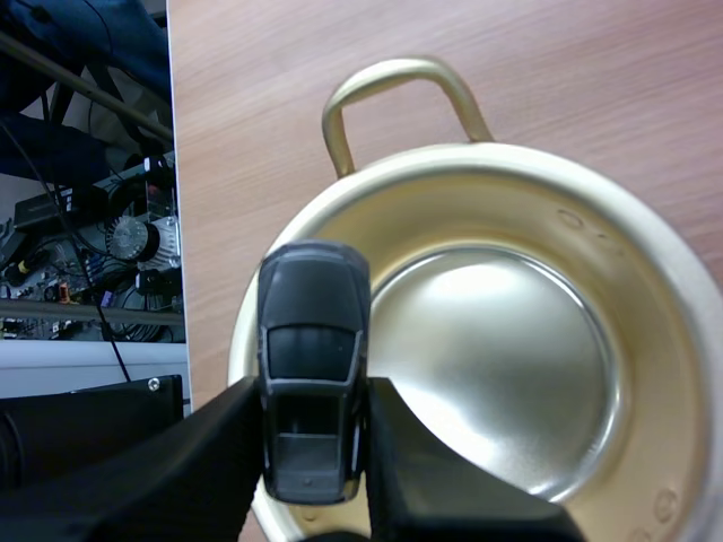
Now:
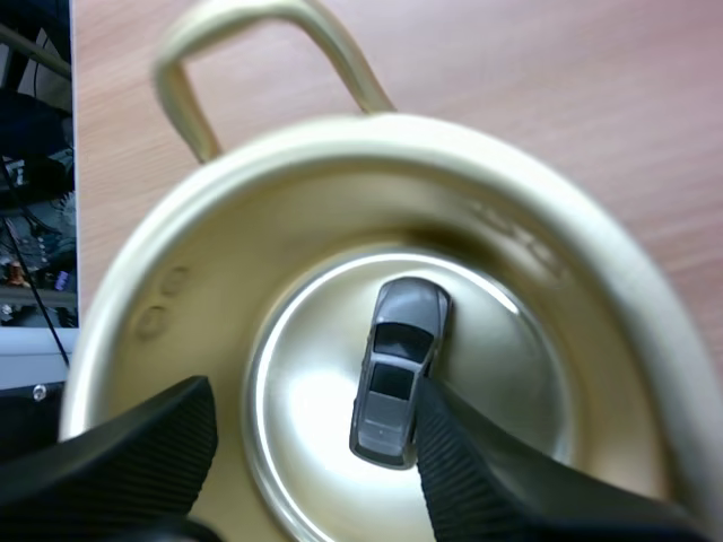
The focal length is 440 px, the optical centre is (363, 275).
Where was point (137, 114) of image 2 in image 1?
[231, 150]
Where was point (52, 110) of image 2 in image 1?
[96, 141]
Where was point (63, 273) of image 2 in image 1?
[108, 293]
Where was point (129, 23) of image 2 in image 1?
[222, 76]
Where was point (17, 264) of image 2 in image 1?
[64, 285]
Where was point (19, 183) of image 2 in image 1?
[68, 209]
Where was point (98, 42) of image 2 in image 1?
[195, 92]
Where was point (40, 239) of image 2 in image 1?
[86, 261]
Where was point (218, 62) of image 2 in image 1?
[303, 107]
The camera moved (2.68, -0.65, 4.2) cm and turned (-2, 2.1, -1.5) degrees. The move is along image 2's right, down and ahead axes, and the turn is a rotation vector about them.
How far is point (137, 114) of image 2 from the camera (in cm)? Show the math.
Same point in image 1: (231, 150)
Lens distortion: small
With the camera's turn undone = (231, 150) rotated by (2, -2.1, 1.5) degrees = (215, 128)
Disparity in x = 215 - 137 = 78 px
Pixels from centre = 215 - 363 = -148 px
Depth = (focal length · move right - pixels from centre · move ahead) / disparity = (440 · 2.68 - (-148) · 4.2) / 78 = (1179.2 - (-621.6)) / 78 = 1800.8 / 78 = 23.1 cm
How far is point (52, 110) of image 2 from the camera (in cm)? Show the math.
Same point in image 1: (96, 141)
Lens distortion: small
With the camera's turn undone = (96, 141) rotated by (2, -2.1, 1.5) degrees = (74, 113)
Disparity in x = 74 - 52 = 22 px
Pixels from centre = 74 - 363 = -289 px
Depth = (focal length · move right - pixels from centre · move ahead) / disparity = (440 · 2.68 - (-289) · 4.2) / 22 = (1179.2 - (-1213.8)) / 22 = 2393 / 22 = 108.8 cm
